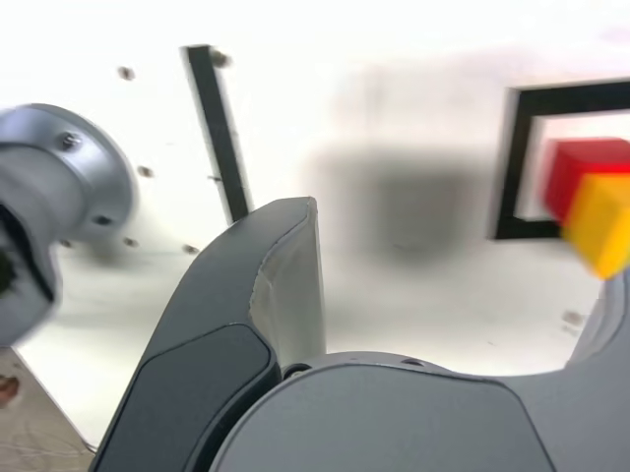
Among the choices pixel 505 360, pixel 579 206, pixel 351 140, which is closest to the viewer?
pixel 579 206

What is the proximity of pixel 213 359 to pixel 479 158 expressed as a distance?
0.23 metres

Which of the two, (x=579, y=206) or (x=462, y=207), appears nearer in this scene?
(x=579, y=206)

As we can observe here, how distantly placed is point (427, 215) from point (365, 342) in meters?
0.14

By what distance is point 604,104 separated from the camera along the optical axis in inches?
8.68

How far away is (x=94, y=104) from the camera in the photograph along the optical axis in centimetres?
25.3

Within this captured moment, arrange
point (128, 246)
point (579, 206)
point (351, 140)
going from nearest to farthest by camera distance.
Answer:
point (579, 206) < point (351, 140) < point (128, 246)

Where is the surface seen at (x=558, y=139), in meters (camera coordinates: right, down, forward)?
(0.151, -0.060, 0.233)

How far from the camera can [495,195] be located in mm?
258

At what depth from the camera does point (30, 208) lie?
8.71 inches

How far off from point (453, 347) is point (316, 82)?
0.26 m

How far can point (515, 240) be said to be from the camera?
0.906 feet

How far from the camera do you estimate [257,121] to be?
24.8 cm

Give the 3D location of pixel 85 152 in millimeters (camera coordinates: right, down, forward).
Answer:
(-153, -56, 256)

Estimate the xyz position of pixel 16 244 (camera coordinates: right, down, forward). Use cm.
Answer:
(-16.4, 0.4, 21.1)

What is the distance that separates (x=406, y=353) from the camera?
354 mm

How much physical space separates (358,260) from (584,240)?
0.15 m

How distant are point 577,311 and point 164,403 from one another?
1.117 ft

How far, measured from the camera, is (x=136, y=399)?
0.07 meters

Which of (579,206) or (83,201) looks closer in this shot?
(579,206)

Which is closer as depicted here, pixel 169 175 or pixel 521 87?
pixel 521 87

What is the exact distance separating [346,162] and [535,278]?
0.570 ft

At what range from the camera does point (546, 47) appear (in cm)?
20.8
